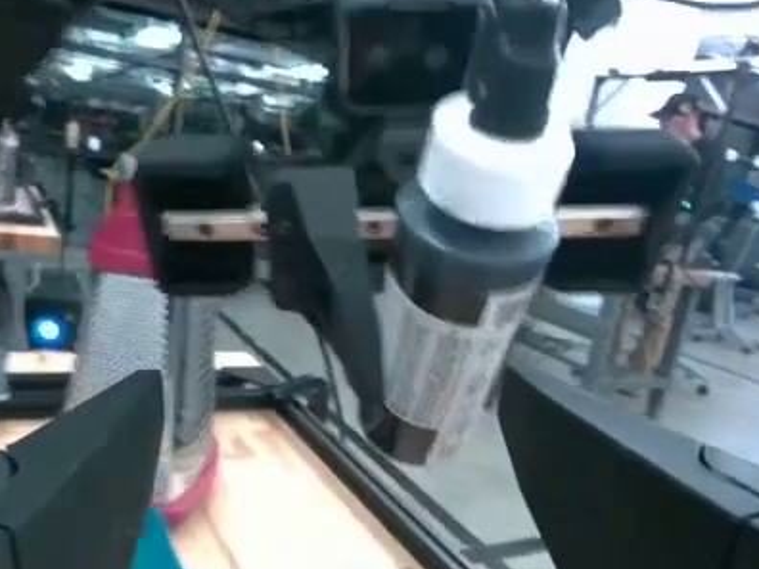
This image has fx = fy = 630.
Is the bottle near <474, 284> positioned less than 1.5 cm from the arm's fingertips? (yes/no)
No

